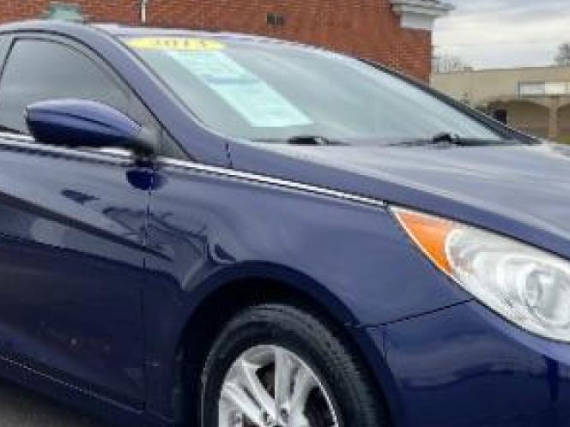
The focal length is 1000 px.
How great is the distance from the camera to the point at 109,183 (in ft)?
10.7

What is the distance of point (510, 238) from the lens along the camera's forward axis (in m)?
2.41

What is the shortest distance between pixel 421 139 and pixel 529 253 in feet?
4.01

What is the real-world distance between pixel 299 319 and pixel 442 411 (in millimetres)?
479

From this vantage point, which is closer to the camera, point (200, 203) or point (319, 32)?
point (200, 203)

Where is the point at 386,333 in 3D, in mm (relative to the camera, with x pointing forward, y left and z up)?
(2419, -249, -293)

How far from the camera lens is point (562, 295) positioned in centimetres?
232

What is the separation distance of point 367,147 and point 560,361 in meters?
1.14

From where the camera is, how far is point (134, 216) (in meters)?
3.13

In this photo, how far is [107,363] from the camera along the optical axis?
326 cm

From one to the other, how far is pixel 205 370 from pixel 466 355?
0.90 meters

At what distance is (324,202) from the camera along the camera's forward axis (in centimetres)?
267

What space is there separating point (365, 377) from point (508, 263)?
460 mm

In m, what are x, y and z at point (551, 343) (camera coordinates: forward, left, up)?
(2.25, -0.61, -0.30)

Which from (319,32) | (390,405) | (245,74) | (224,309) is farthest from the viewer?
(319,32)

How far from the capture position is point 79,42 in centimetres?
369

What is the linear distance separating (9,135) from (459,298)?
2128 mm

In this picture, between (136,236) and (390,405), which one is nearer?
(390,405)

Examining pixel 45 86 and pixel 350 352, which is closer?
pixel 350 352

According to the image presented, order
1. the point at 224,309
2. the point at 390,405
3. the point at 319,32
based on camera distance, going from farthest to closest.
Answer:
1. the point at 319,32
2. the point at 224,309
3. the point at 390,405

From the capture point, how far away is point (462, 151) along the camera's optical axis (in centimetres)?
336

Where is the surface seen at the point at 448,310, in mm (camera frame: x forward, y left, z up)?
(2348, -389, -232)

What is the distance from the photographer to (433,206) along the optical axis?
2.53 m
